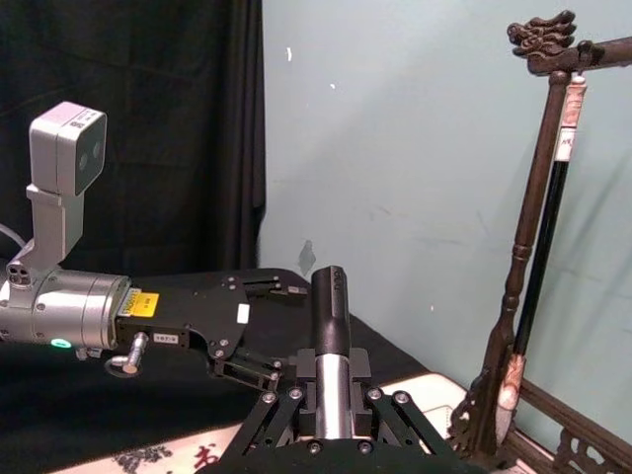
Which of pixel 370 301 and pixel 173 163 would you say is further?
pixel 173 163

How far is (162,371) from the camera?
0.448 meters

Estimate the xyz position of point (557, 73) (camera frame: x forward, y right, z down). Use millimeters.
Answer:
(259, 164, -110)

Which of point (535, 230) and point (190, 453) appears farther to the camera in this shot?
point (190, 453)

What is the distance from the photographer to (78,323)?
0.278 meters

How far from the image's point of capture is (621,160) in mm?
321

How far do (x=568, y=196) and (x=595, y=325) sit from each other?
118 mm

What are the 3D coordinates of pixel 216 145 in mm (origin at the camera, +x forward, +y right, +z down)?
(951, -237, -225)

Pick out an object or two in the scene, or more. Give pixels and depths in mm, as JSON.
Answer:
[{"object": "yellow sticker", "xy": [146, 303], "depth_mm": 304}]

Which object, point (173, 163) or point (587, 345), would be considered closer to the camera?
point (587, 345)

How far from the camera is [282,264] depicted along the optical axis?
0.916 meters

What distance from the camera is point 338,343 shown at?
15.8cm

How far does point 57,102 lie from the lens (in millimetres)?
720

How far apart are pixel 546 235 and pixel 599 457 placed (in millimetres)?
149

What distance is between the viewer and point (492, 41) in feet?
1.375

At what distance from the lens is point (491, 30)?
1.376 ft

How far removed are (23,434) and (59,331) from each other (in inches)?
5.73

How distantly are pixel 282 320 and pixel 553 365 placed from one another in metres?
0.363
